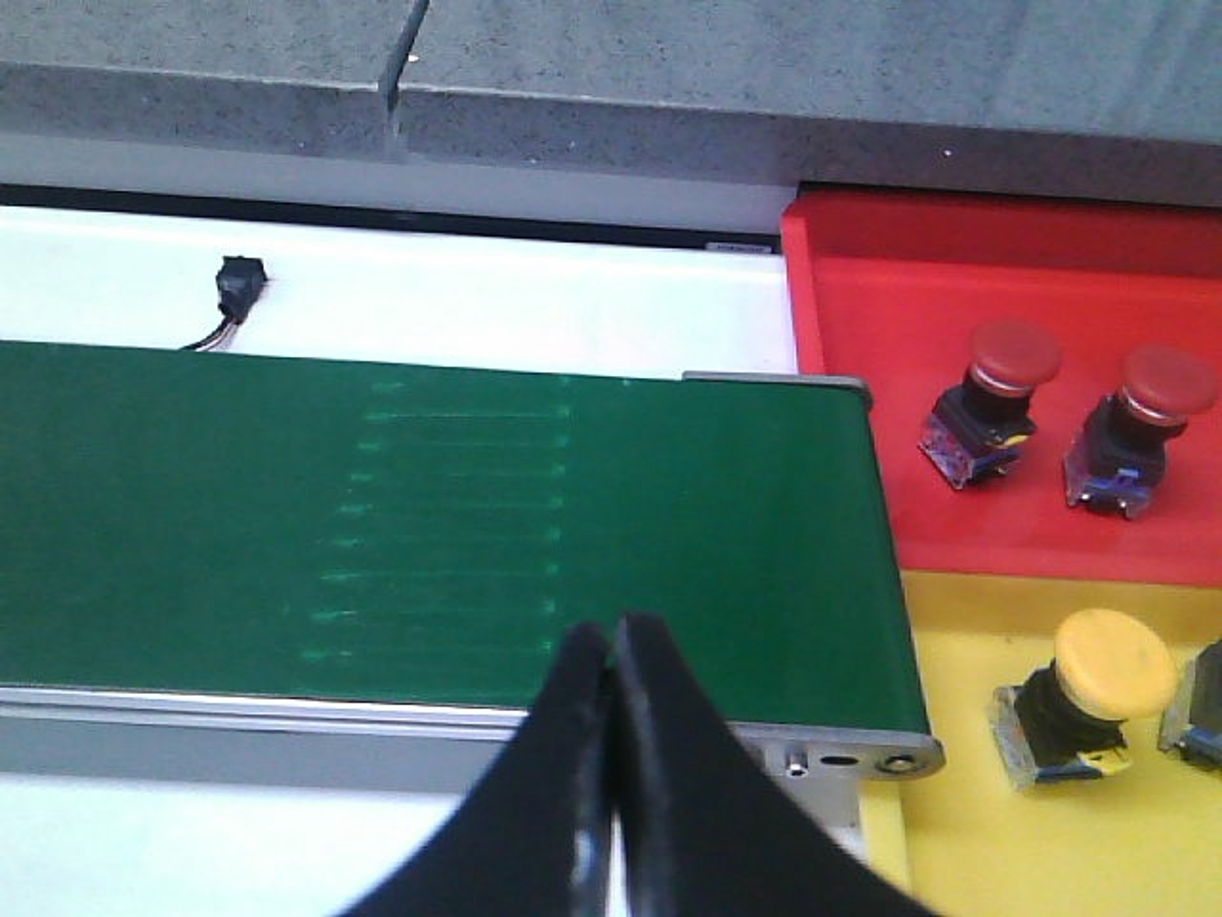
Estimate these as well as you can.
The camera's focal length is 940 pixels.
[request] Grasp planning: width of the yellow button at [1114, 663] in metres? Digits only.
[reply] 0.036
